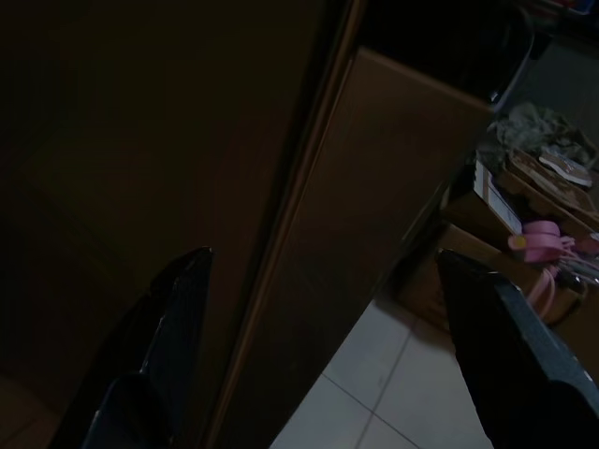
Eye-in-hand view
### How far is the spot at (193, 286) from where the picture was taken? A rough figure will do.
9 cm

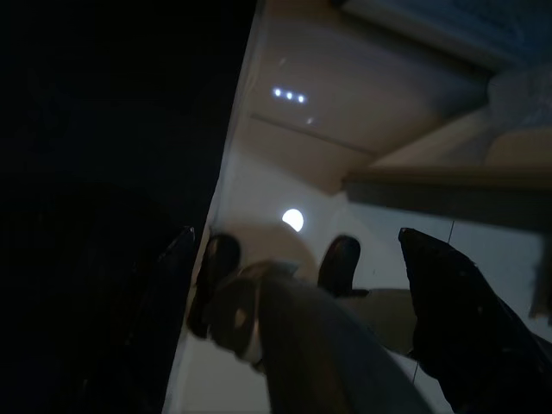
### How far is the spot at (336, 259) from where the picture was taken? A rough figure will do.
70 cm

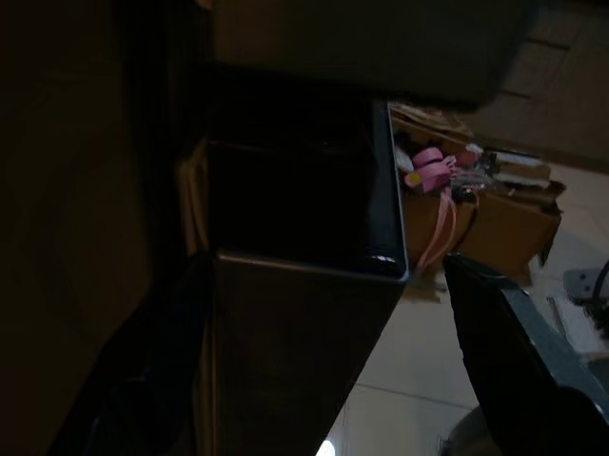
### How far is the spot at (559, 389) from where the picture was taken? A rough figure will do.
6 cm

